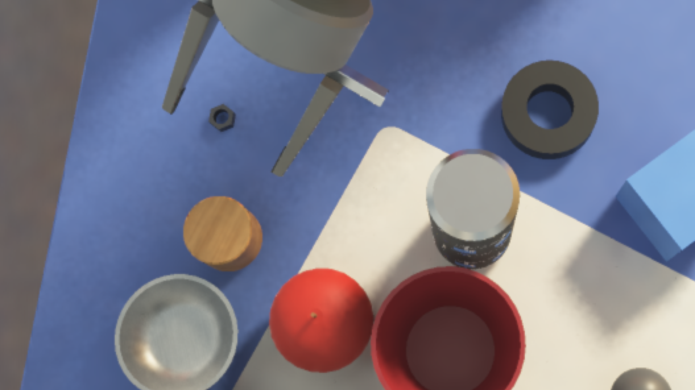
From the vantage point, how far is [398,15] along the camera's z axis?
778 millimetres

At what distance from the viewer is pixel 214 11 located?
55.9cm

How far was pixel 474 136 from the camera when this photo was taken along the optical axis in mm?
755

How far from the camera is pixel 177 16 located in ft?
2.610

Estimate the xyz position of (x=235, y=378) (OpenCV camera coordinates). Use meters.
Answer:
(-0.074, 0.122, 0.741)

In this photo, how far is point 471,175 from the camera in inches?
24.15

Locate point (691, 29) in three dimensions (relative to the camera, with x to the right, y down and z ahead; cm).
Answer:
(24.1, -11.6, 75.3)

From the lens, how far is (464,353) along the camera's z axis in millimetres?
723

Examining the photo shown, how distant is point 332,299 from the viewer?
0.684 metres

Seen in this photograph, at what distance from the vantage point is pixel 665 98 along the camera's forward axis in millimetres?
746

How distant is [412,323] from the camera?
0.724 metres

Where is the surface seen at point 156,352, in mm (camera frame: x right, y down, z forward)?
(-127, 105, 746)
